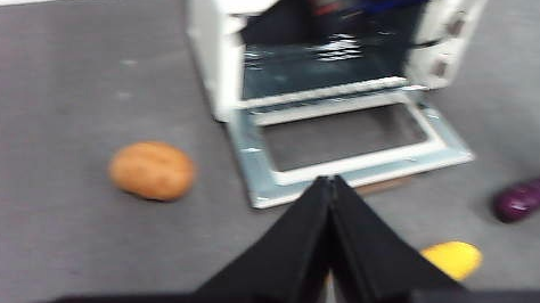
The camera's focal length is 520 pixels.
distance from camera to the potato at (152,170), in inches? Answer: 22.7 inches.
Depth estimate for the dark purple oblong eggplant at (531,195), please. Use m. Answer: 0.652 meters.
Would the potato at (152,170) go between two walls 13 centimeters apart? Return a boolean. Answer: True
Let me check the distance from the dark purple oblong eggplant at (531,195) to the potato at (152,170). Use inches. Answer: 18.1 inches.
